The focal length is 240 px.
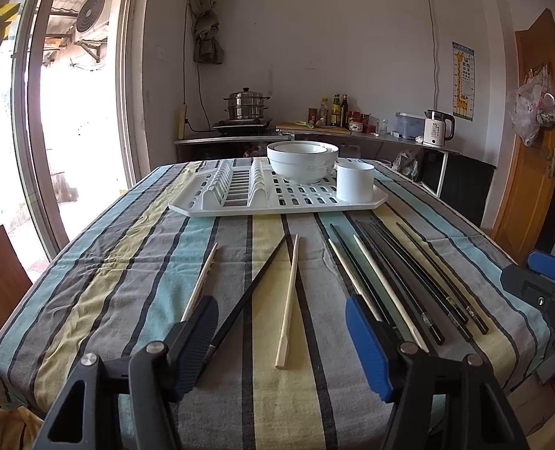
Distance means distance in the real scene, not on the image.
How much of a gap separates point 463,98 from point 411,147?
788 millimetres

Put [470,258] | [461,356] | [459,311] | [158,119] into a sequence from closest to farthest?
1. [461,356]
2. [459,311]
3. [470,258]
4. [158,119]

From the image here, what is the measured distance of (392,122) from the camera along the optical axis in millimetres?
1606

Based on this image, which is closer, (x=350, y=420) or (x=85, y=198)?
(x=350, y=420)

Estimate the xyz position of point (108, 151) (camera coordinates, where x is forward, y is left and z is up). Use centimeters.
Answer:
(114.3, 99.7, 44.8)

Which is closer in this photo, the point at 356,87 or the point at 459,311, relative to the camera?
the point at 459,311

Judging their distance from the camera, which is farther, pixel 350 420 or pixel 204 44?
pixel 204 44

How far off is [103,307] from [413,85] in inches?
83.01

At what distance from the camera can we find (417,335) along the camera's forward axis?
17.2cm

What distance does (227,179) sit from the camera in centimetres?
52.4

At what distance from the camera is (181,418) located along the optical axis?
11.4 centimetres

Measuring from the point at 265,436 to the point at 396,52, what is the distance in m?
2.120

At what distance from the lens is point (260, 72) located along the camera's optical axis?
1.582 m

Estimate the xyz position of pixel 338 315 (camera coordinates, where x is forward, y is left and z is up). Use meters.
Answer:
(0.205, -0.055, -0.082)

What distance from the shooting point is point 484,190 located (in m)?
1.502

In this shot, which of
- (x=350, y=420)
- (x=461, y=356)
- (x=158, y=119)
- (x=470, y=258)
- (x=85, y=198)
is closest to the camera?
(x=350, y=420)

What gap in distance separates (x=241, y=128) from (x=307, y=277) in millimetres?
1309

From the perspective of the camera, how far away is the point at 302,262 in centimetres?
27.8

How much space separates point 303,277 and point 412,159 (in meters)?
1.735

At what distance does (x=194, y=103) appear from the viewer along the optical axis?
1.543 m

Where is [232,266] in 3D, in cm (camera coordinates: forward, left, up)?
(27.0, 5.1, -4.7)

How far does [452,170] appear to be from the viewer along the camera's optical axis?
1.509 meters

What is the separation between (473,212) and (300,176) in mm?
1976
